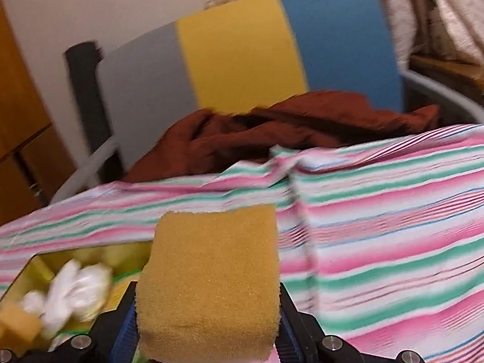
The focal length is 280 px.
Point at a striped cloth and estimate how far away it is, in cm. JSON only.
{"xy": [429, 244], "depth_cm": 21.7}
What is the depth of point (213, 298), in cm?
9.9
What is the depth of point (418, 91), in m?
0.639
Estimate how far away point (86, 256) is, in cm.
32.9
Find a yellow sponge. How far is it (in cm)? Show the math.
Position in the image: (207, 290)
Edge pixels: (137, 289), (278, 283)
Size in the image = sqrt((278 - 137)^2 + (289 - 283)^2) = 141 px
True size: about 5.5 cm
Distance from the camera = focal length * true size / size in the image = 280 * 5.5 / 141 = 10.9 cm
